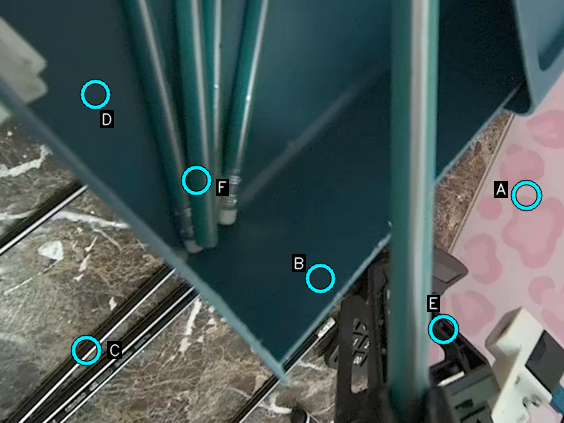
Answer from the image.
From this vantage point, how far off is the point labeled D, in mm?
about 158 mm
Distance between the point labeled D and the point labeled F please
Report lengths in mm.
about 38 mm
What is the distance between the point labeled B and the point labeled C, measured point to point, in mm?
about 247 mm
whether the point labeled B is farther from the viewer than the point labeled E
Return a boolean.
false
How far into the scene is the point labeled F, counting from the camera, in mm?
about 176 mm
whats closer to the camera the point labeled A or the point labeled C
the point labeled C
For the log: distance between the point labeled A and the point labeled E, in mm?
about 432 mm
